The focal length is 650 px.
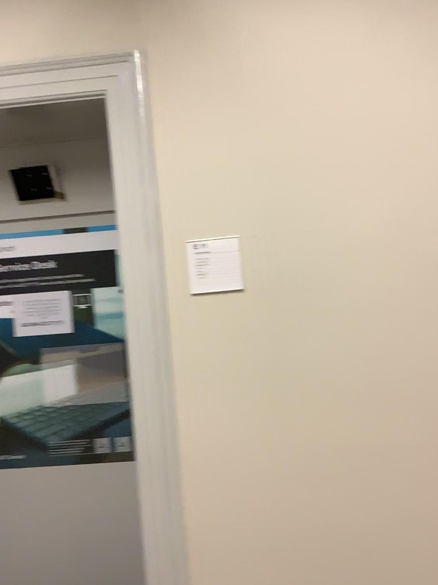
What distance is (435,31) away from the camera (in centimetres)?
248

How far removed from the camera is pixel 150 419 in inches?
101

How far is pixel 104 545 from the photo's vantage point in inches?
130

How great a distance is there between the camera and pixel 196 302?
8.50 ft

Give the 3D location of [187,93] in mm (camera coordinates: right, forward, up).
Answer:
(-127, 2582, 794)

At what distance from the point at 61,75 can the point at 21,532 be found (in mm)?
2241

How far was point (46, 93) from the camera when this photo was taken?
2578 mm

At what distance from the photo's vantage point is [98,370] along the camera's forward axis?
10.8ft

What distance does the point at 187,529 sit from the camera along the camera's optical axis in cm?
261

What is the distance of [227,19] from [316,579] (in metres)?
2.22

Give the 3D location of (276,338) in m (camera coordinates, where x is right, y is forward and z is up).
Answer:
(0.22, 2.56, -0.18)

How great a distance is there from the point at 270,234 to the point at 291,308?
301 mm

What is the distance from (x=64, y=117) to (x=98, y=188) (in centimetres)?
45

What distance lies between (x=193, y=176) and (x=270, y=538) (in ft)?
4.77

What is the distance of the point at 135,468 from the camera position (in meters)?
2.76

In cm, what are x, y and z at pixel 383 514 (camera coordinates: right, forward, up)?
(63, 253, -85)

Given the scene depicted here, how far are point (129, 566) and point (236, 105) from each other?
7.48ft

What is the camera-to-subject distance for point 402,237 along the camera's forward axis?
251 cm
